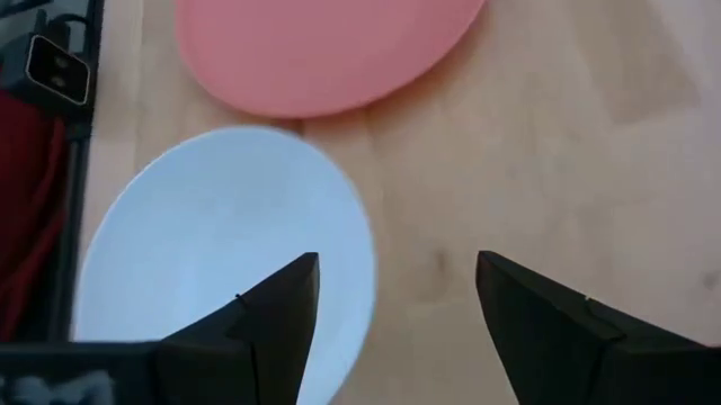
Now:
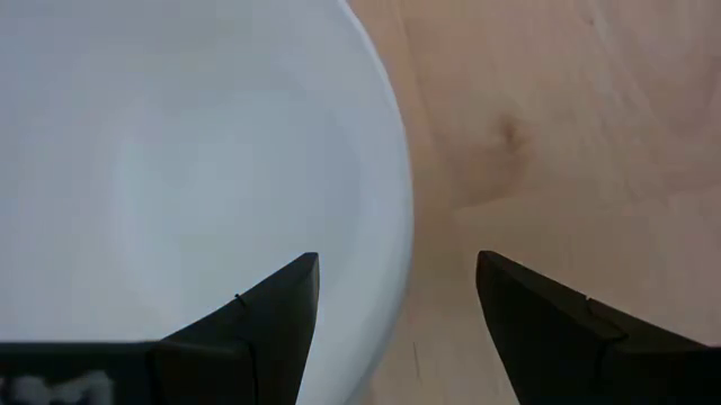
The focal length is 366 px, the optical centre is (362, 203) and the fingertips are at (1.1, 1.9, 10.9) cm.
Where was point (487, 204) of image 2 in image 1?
[427, 303]
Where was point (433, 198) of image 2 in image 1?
[393, 297]
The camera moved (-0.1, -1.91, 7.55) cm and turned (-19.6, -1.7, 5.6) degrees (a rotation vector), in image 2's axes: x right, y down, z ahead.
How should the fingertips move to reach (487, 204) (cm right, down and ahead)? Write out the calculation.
Match in image 1: (427, 303)
Lens distortion: small
Without the rotation = (427, 303) rotated by (19.6, 1.7, -5.6) degrees = (439, 169)
Disparity in x = 439 - 487 = -48 px
Pixels from centre = 439 - 362 = 77 px
Depth = (focal length × move right - pixels from centre × move ahead) / disparity = (366 × (-0.1) - 77 × 7.55) / (-48) = (-36.6 - 581.35) / (-48) = -617.95 / (-48) = 12.9 cm
Right of the camera = (x - centre x) × depth / focal length = (487 - 362) × 12.9 / 366 = 4.4 cm
Down from the camera = (y - centre y) × depth / focal length = (204 - 203) × 12.9 / 366 = 0.0 cm
From the fingertips = (right, down, depth) - fingertips = (4.4, 0.0, 12.9) - (1.1, 1.9, 10.9) = (3.3, -1.9, 2.0) cm
Between the fingers? no
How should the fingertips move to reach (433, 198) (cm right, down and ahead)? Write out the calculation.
Match in image 1: (393, 297)
Lens distortion: small
Without the rotation = (393, 297) rotated by (19.6, 1.7, -5.6) degrees = (406, 166)
Disparity in y = 166 - 198 = -32 px
Pixels from centre = 166 - 203 = -37 px
Depth = (focal length × move down - pixels from centre × move ahead) / disparity = (366 × (-1.91) - (-37) × 7.55) / (-32) = (-699.06 - (-279.35)) / (-32) = -419.71 / (-32) = 13.1 cm
Right of the camera = (x - centre x) × depth / focal length = (433 - 362) × 13.1 / 366 = 2.5 cm
Down from the camera = (y - centre y) × depth / focal length = (198 - 203) × 13.1 / 366 = -0.2 cm
From the fingertips = (right, down, depth) - fingertips = (2.5, -0.2, 13.1) - (1.1, 1.9, 10.9) = (1.4, -2.1, 2.2) cm
Between the fingers? no
